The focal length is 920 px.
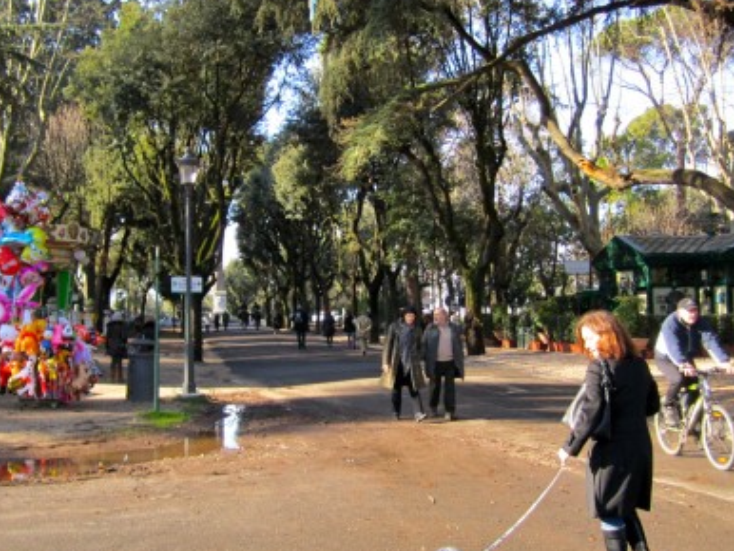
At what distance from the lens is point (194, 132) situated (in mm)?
29220

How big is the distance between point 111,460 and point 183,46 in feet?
59.4

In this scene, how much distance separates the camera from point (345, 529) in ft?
22.7

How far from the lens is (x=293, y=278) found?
6012 cm

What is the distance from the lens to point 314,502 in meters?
7.98

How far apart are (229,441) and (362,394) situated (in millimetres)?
6485

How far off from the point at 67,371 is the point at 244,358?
1659 cm

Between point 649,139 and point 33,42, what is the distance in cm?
3728

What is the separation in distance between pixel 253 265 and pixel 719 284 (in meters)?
47.5

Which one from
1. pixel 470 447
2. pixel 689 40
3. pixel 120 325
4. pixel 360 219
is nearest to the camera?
pixel 470 447

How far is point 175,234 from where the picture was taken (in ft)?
98.7

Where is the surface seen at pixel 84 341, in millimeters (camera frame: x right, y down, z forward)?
(-5174, 1199, 16910)

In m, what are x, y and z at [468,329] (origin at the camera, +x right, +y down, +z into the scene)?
(3.27, 1.74, 29.68)

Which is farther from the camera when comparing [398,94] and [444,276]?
[444,276]

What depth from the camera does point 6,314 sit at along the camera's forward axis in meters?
17.0

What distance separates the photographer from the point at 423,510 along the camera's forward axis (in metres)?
7.56

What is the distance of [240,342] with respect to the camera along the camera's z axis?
4709cm

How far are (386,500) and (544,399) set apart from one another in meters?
8.90

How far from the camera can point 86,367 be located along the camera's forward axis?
16502 mm

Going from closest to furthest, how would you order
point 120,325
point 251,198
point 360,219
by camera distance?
point 120,325 → point 360,219 → point 251,198

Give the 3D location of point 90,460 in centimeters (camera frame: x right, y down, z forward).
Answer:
(-326, 218, 1090)

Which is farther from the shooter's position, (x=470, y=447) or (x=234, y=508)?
(x=470, y=447)
